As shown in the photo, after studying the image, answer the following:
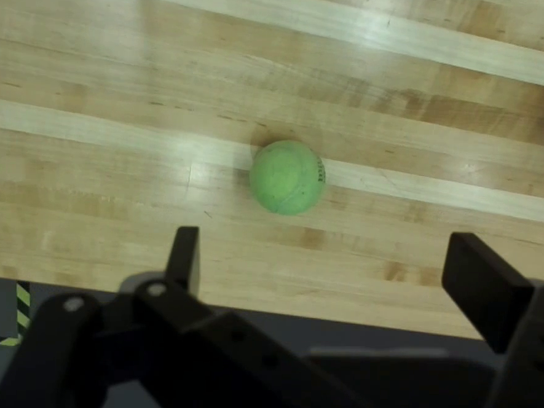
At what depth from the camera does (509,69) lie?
39.6cm

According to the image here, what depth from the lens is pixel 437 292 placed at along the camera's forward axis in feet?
1.733

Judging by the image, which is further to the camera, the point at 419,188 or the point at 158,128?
the point at 419,188

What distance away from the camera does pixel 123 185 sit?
414 mm

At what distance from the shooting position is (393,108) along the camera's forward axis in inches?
15.87

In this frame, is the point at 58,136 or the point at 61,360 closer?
the point at 61,360

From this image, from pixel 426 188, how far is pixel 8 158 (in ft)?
1.281

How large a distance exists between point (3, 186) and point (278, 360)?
405mm

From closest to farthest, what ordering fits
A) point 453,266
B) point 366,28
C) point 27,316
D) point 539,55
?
point 453,266 → point 366,28 → point 539,55 → point 27,316

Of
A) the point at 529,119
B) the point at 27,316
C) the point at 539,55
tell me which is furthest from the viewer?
the point at 27,316

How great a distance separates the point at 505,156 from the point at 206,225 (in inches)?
11.52

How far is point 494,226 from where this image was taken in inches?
18.97

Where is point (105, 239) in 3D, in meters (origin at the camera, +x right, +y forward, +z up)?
(-0.167, 0.442, -0.035)

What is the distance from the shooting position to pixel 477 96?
406 mm

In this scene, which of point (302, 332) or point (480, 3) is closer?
point (480, 3)

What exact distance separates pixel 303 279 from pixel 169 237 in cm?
15.4

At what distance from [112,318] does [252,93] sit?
302mm

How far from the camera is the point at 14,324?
65.56 inches

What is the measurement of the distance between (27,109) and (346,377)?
372mm

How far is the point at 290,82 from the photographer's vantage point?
38.1 centimetres

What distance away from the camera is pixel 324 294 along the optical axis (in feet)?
1.681

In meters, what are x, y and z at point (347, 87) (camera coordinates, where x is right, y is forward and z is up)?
(0.064, 0.389, 0.100)

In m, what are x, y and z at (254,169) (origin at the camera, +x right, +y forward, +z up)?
(-0.015, 0.382, 0.030)
